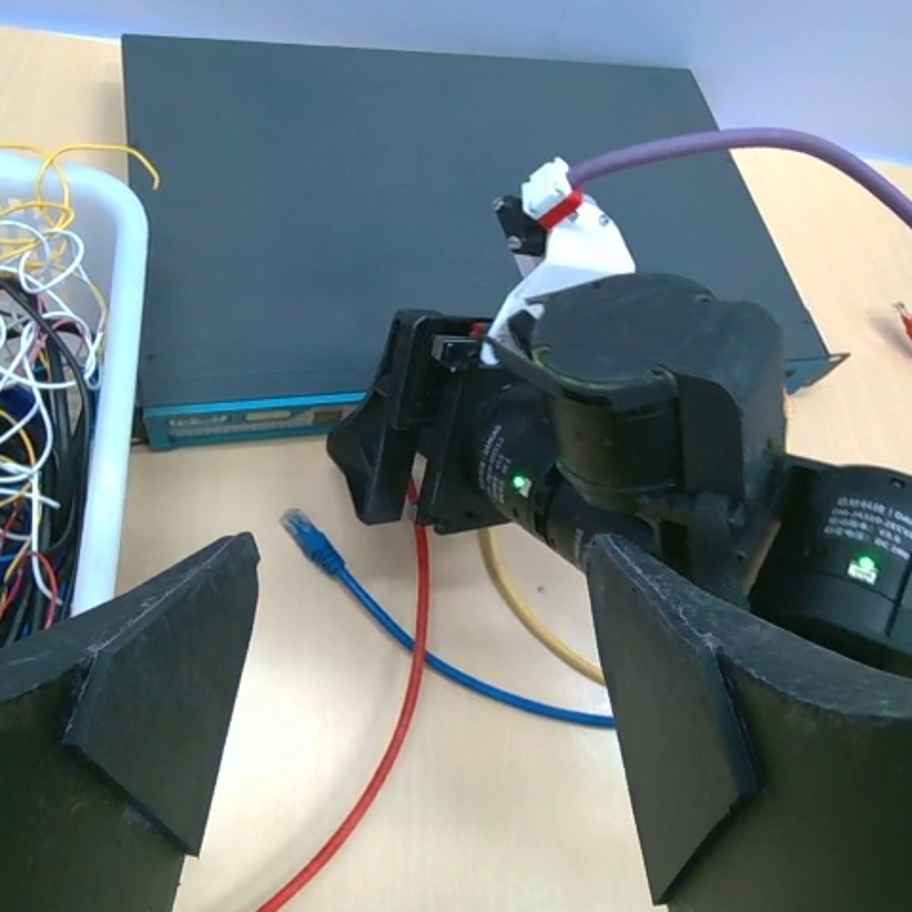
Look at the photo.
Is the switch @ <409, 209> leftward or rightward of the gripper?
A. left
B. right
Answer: A
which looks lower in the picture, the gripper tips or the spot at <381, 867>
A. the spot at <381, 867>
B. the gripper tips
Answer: A
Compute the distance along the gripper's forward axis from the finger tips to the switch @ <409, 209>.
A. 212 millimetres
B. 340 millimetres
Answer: B
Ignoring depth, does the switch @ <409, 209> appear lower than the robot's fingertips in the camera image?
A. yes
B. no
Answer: B
